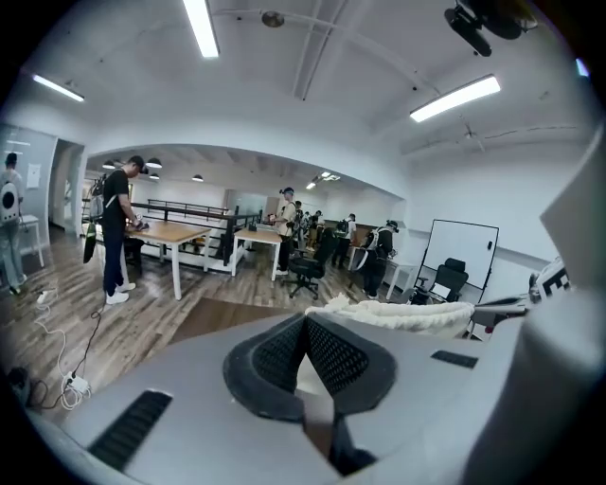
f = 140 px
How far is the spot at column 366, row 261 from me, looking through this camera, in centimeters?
261.4
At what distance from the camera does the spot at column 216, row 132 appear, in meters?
1.804
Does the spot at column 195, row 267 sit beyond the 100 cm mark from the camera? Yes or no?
Yes.
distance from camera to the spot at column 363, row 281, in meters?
3.236
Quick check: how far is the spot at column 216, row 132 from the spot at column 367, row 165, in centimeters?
283.3
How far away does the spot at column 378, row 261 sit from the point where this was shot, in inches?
97.5
